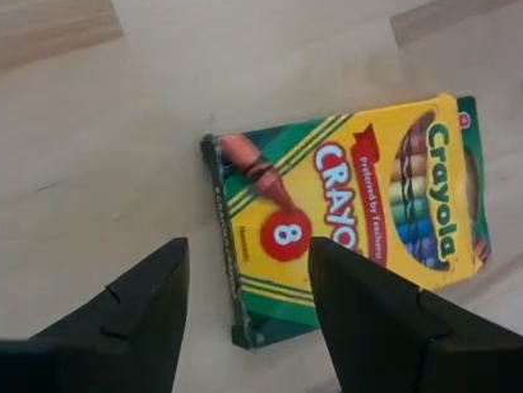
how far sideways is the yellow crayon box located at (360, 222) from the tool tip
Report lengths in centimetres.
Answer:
right by 3.9
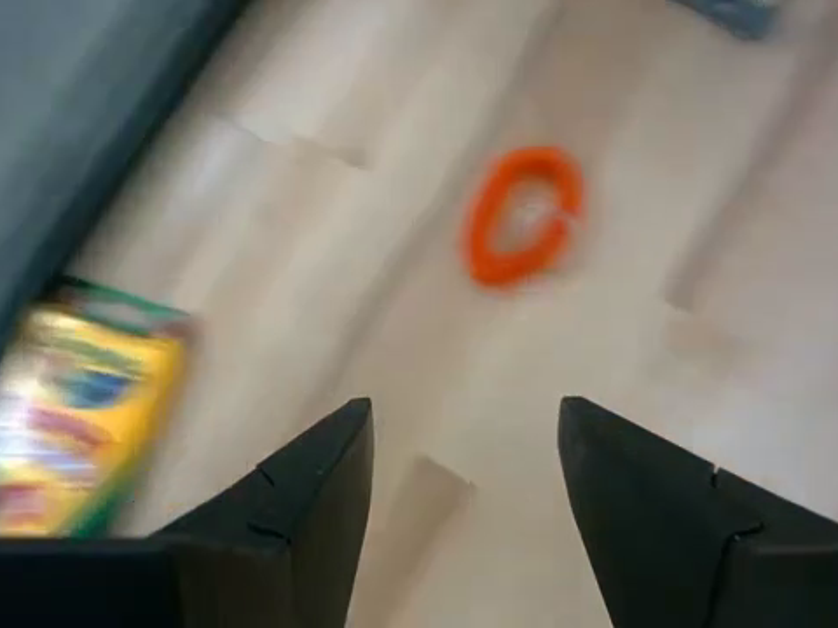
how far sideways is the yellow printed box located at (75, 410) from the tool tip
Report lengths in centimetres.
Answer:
left by 15.5
